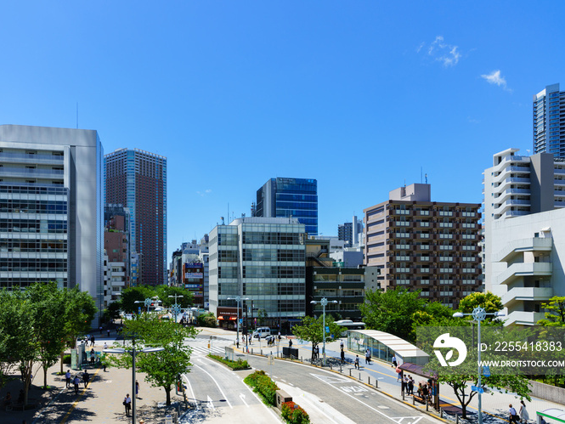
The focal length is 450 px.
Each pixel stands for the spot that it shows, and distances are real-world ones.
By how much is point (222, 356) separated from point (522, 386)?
120 ft

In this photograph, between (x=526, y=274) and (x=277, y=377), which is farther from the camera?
(x=526, y=274)

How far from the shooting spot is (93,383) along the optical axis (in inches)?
1652

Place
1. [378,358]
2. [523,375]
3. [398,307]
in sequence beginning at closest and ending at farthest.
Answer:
[523,375] → [378,358] → [398,307]

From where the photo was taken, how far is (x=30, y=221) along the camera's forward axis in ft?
258

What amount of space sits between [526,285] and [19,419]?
53.6 meters

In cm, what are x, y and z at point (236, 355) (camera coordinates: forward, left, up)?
(5768, 589, -1843)

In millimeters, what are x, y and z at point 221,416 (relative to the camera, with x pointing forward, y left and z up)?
(30605, 4167, -13948)

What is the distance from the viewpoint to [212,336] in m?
76.6

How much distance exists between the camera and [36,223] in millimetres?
78772

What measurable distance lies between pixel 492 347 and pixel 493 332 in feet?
5.23

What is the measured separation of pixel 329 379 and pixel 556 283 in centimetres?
2902

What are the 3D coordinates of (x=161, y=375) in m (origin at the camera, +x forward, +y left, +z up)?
(31.71, 8.52, -11.58)

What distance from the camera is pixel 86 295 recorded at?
6716 centimetres

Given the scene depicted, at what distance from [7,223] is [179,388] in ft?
191

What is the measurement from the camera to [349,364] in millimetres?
50538

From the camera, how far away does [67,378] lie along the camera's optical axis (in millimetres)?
39919

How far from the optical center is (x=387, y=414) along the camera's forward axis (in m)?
31.6

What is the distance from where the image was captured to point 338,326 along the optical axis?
55.7m

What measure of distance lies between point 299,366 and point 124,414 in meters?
22.8

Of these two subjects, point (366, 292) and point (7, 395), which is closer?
point (7, 395)

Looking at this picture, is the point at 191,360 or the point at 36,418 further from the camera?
the point at 191,360

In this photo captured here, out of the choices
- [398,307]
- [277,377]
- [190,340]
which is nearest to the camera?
[277,377]
